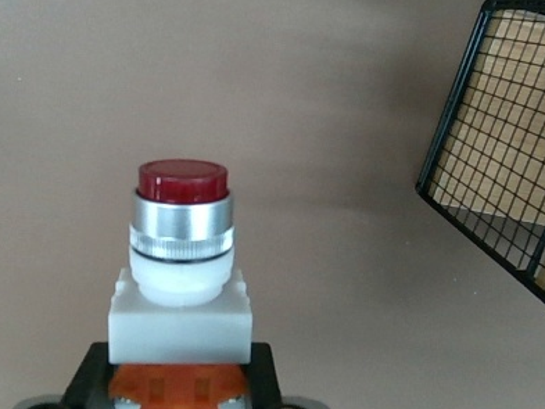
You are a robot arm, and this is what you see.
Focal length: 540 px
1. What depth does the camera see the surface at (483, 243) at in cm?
36.9 cm
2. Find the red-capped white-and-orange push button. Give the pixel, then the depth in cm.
(180, 294), 14.2 cm
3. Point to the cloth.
Can't see any cloth
